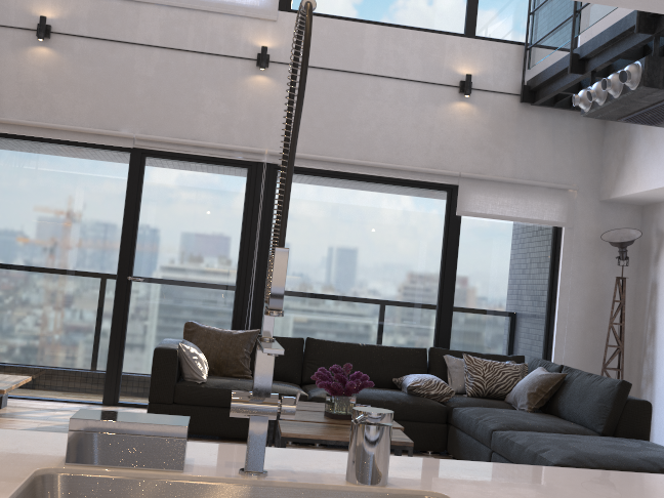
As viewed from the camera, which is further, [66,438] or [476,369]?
[476,369]

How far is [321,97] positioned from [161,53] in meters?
1.32

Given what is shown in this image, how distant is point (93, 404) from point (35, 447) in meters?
5.72

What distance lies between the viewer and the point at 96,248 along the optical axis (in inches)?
286

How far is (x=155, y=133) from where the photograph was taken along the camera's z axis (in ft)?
23.9

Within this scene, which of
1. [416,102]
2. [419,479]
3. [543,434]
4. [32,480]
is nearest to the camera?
[32,480]

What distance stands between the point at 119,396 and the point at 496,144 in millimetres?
3703

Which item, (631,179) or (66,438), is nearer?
(66,438)

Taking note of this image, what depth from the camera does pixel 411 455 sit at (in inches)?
175

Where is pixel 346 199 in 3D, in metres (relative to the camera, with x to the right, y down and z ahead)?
(0.13, -0.41, 7.54)

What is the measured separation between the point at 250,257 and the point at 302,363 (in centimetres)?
100

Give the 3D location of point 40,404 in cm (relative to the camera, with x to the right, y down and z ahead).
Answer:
(-220, 117, 697)

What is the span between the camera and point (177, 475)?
5.17 ft

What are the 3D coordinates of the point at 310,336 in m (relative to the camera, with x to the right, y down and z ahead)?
(-0.17, 0.72, 7.46)

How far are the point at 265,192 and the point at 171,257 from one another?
921mm

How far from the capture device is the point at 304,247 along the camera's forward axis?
748cm

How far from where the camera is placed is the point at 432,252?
25.0 ft

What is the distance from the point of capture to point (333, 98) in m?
7.47

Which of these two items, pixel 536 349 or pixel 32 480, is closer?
pixel 32 480

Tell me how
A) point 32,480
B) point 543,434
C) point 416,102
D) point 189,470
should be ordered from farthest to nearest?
point 416,102, point 543,434, point 189,470, point 32,480

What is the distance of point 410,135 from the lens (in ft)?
24.7

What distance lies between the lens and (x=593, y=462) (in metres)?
4.35

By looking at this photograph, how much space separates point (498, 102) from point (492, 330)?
193 centimetres
